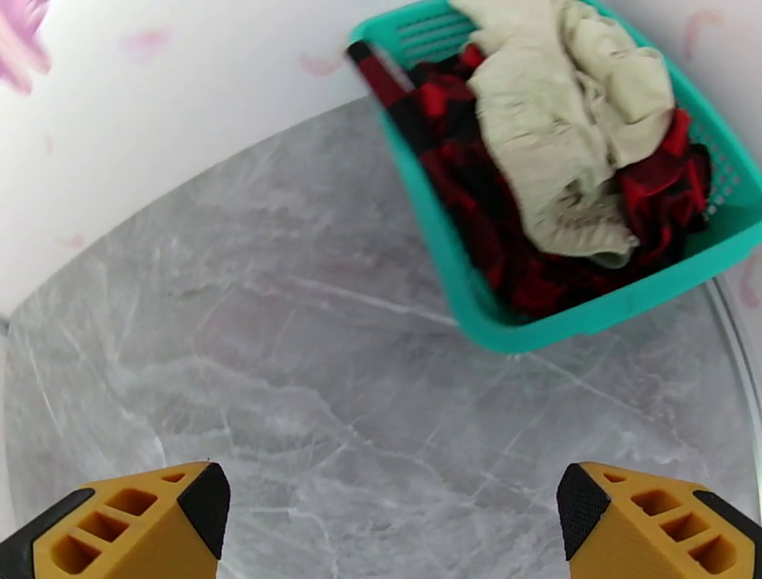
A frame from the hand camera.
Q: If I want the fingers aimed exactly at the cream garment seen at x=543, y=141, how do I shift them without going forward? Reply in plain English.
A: 8.8 cm to the right and 6.6 cm up, then it's aligned.
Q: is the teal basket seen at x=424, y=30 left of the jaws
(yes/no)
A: no
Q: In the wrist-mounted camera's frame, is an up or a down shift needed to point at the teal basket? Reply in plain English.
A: Move the hand up.
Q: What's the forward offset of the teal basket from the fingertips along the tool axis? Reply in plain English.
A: The teal basket is 37.7 cm ahead.
